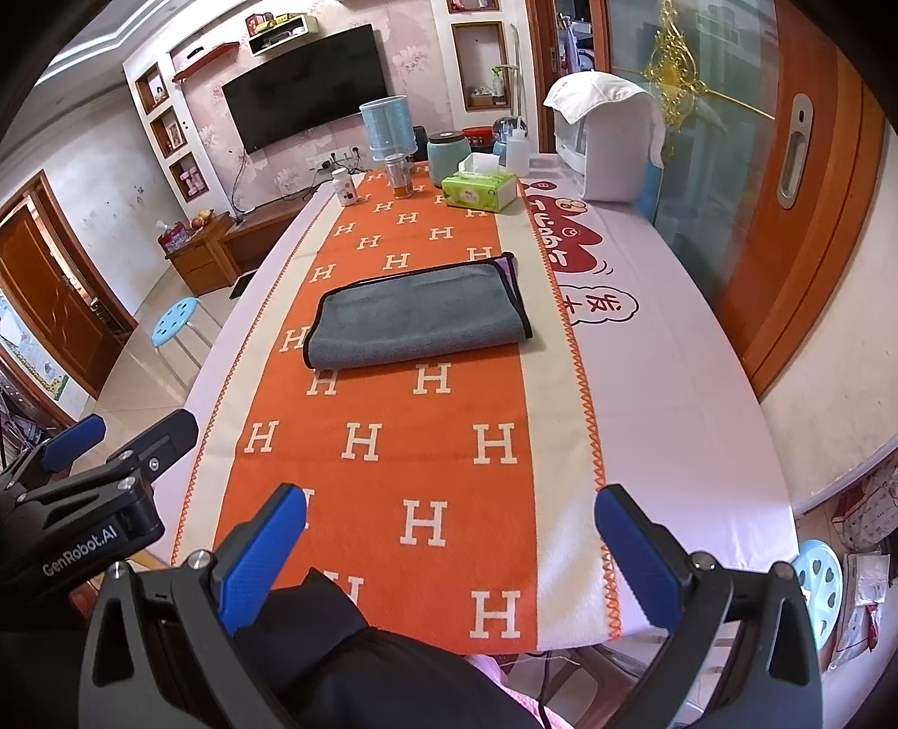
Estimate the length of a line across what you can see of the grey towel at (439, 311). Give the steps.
Physical size ≈ 29.9 cm
Edges: (306, 337), (520, 296)
Size in the image = √((520 - 306)² + (337 - 296)²) = 218 px
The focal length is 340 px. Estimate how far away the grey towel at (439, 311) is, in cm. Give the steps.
Depth = focal length × physical size / size in the image = 340 × 29.9 / 218 = 46.6 cm
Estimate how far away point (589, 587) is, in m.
0.251
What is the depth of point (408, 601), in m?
0.268
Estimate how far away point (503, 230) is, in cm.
59.4
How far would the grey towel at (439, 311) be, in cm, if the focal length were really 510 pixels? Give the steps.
Depth = focal length × physical size / size in the image = 510 × 29.9 / 218 = 69.9 cm
